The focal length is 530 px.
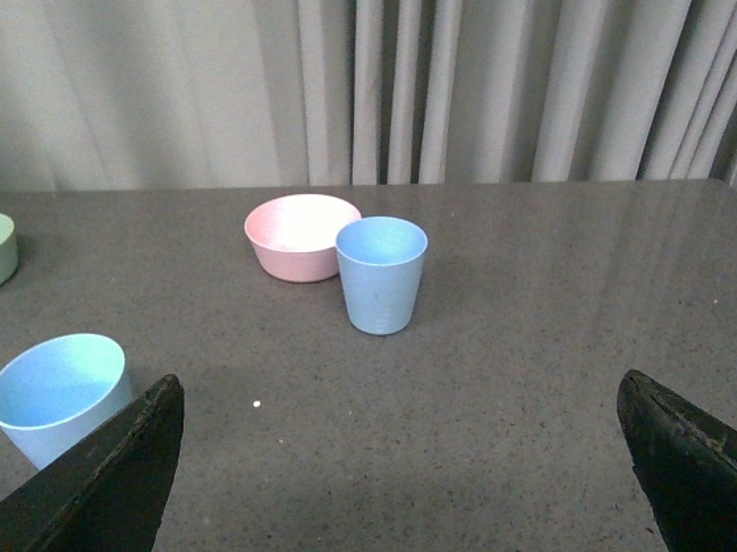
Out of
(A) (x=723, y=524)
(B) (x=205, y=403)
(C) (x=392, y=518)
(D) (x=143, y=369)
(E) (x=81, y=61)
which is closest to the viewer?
(A) (x=723, y=524)

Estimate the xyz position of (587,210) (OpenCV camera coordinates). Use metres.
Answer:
(0.268, -0.080, 0.649)

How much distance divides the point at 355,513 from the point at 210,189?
498 mm

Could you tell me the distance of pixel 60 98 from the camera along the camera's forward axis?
0.632 metres

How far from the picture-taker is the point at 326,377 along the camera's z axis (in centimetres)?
41.6

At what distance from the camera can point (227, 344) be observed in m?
0.446

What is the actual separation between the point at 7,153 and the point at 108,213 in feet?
0.624

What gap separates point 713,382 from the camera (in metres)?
0.412

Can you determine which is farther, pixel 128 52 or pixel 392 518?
pixel 128 52

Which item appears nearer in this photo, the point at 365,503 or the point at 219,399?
the point at 365,503

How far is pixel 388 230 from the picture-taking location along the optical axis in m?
0.468

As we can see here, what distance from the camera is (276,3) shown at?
57.2 cm

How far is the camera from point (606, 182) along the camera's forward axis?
71.4cm

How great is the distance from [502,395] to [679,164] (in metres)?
0.492

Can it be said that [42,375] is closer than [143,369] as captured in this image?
Yes

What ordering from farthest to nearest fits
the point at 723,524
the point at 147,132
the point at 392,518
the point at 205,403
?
the point at 147,132
the point at 205,403
the point at 392,518
the point at 723,524

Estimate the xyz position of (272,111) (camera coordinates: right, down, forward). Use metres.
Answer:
(-0.119, -0.204, 0.645)

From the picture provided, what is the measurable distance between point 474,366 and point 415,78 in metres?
0.377

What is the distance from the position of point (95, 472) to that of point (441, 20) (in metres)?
0.611

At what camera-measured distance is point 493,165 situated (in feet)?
2.348

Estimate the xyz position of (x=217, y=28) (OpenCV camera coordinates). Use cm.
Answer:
(-17.2, -28.2, 58.6)

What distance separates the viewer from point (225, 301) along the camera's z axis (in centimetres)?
49.5

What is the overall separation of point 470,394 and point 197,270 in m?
0.305
